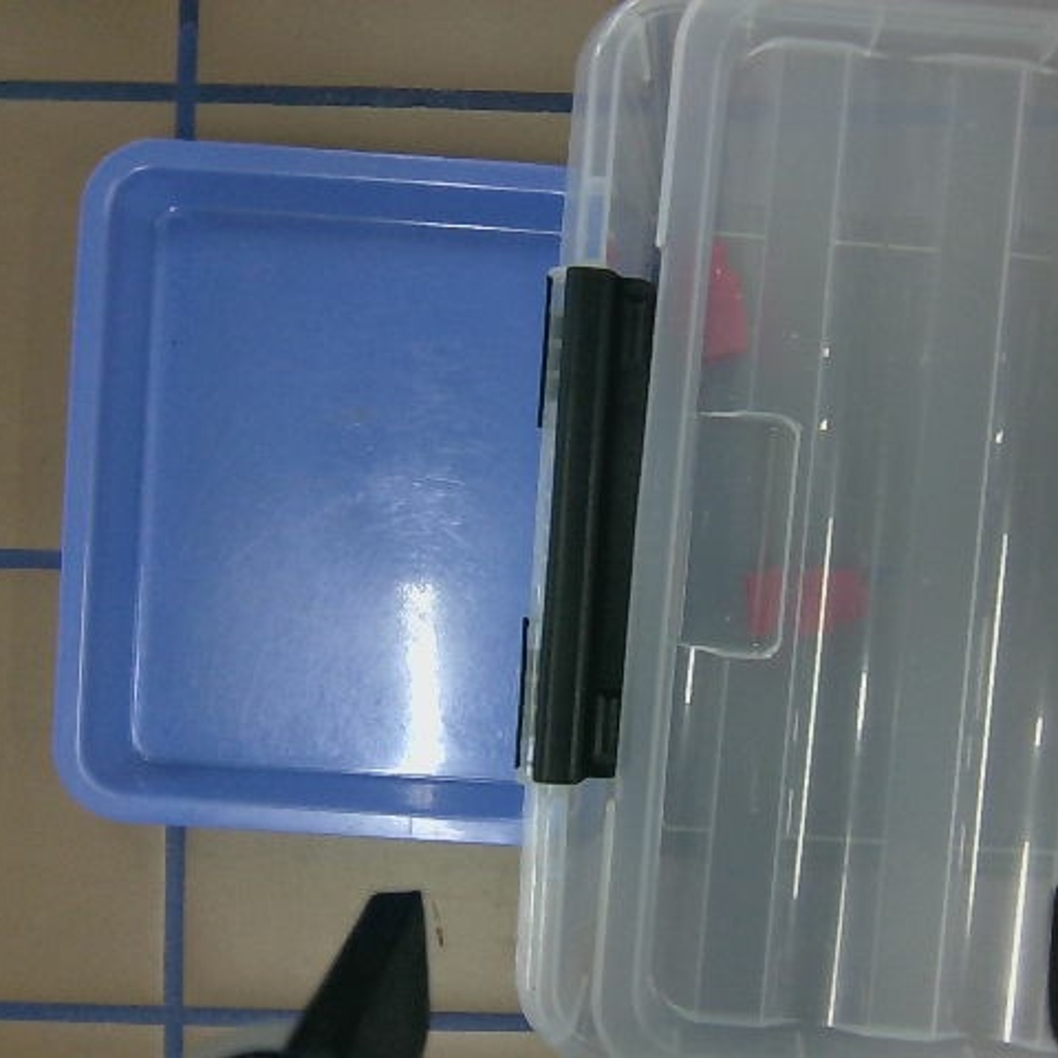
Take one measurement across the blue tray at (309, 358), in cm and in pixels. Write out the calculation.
True size ≈ 33.2 cm
Opposite edges: (280, 828), (325, 153)
Apparent size = √((325 - 280)² + (828 - 153)²) = 676 px
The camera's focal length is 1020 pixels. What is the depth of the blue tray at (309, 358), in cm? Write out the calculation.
Depth = focal length · true size / apparent size = 1020 · 33.2 / 676 = 50.1 cm
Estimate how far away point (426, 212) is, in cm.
51.3
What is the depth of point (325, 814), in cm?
50.2
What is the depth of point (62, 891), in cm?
52.4
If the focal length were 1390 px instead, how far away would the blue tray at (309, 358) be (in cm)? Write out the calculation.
Depth = focal length · true size / apparent size = 1390 · 33.2 / 676 = 68.3 cm
